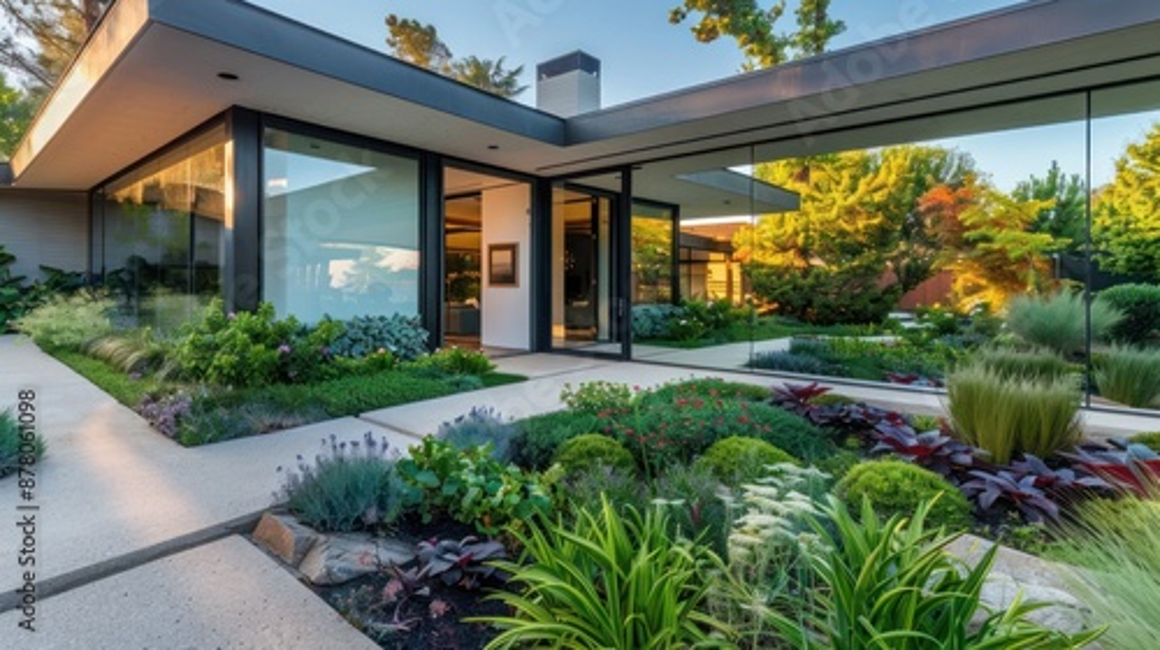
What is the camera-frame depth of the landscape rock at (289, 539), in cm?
231.8
